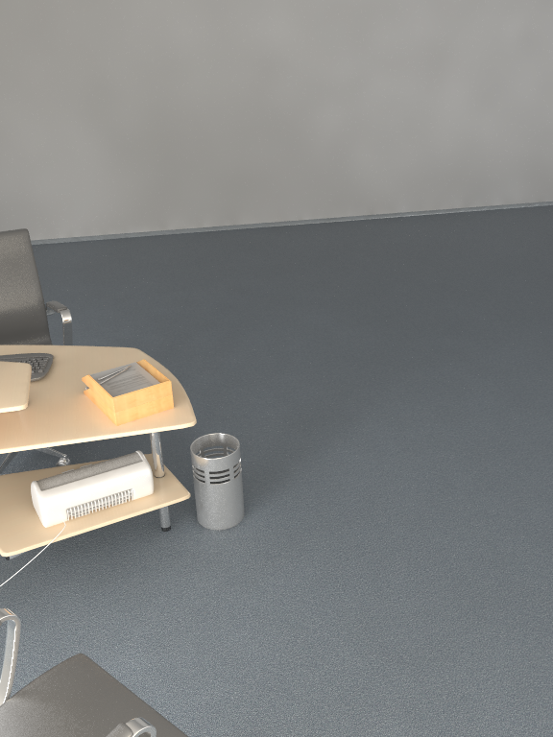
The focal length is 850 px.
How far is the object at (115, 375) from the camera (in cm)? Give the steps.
Edges: (99, 382), (130, 366)
Actual size: about 13.5 cm
Size in pixels = sqrt((130 - 99)^2 + (382 - 366)^2) = 35 px
Distance from the camera = focal length * actual size / size in pixels = 850 * 13.5 / 35 = 327.9 cm
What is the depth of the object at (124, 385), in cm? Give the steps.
Edges: (87, 390), (158, 369)
Actual size: about 27.8 cm
Size in pixels = sqrt((158 - 87)^2 + (390 - 369)^2) = 74 px
Distance from the camera = focal length * actual size / size in pixels = 850 * 27.8 / 74 = 319.3 cm
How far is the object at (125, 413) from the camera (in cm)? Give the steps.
Edges: (84, 393), (173, 398)
Actual size: about 34.0 cm
Size in pixels = sqrt((173 - 84)^2 + (398 - 393)^2) = 89 px
Distance from the camera = focal length * actual size / size in pixels = 850 * 34.0 / 89 = 324.7 cm
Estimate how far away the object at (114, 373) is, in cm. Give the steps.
Edges: (99, 382), (131, 365)
Actual size: about 13.8 cm
Size in pixels = sqrt((131 - 99)^2 + (382 - 365)^2) = 36 px
Distance from the camera = focal length * actual size / size in pixels = 850 * 13.8 / 36 = 325.8 cm
